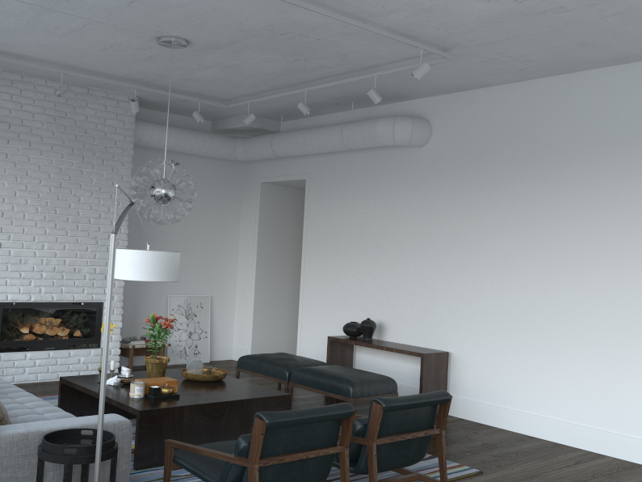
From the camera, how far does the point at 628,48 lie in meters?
5.58

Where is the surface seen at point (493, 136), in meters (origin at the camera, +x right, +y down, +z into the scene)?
(1.66, -1.01, 6.93)

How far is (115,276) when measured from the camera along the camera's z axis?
471 centimetres

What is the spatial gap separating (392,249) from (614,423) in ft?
9.31

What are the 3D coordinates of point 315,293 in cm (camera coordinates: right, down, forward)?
(-7, 63, 872)

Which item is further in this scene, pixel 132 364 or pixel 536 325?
pixel 132 364

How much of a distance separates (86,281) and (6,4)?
3.47 metres

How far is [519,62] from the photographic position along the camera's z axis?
20.0ft

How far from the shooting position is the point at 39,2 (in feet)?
16.8

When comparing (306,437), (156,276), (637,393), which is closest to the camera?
(306,437)

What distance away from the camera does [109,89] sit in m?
7.92

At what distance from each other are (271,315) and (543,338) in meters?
4.33

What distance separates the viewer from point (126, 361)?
8.84 meters

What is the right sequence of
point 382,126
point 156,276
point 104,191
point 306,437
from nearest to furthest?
point 306,437, point 156,276, point 382,126, point 104,191

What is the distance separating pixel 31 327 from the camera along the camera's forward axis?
749cm

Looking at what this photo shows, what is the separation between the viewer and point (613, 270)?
5989mm

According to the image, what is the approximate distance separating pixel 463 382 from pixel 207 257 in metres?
4.05

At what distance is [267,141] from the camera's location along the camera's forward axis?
29.1 ft

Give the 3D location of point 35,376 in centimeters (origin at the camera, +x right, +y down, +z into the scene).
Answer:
(-300, 142, 752)

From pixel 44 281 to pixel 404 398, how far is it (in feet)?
15.7

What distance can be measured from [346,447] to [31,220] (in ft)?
16.0

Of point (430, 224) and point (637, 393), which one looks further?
point (430, 224)

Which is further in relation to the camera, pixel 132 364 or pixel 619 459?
pixel 132 364
